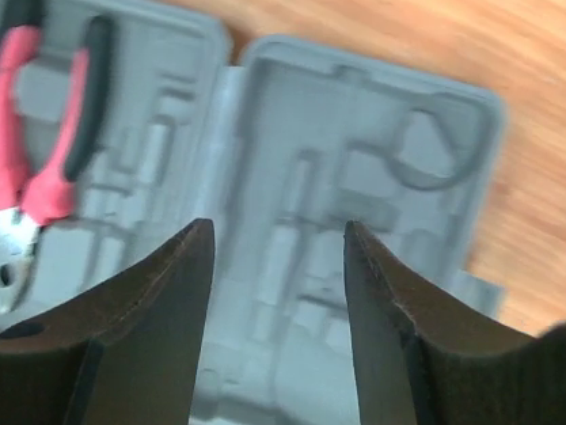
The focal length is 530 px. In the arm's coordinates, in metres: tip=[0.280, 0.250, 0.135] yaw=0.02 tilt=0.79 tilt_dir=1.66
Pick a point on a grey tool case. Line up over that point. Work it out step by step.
Grey tool case: pixel (296, 141)
Going straight down, the gripper lands at: (303, 185)
Gap right in the picture ≈ -0.004 m
Gap up in the picture ≈ 0.021 m
Picture right, in the arm's axes = (cos(yaw), sin(yaw)) = (cos(0.02), sin(0.02)) = (1.000, 0.020)
Picture up, in the arm's axes = (-sin(yaw), cos(yaw)) = (-0.020, 1.000)
Move = gap right * picture right + gap up * picture up = -0.004 * (1.000, 0.020) + 0.021 * (-0.020, 1.000) = (-0.004, 0.021) m
Target = tip + move = (0.280, 0.250) + (-0.004, 0.021) = (0.276, 0.271) m
Distance to move = sqrt((-0.004)^2 + 0.021^2) = 0.021 m
Lined up to begin with (within 0.02 m)? 0.021 >= 0.02, so no
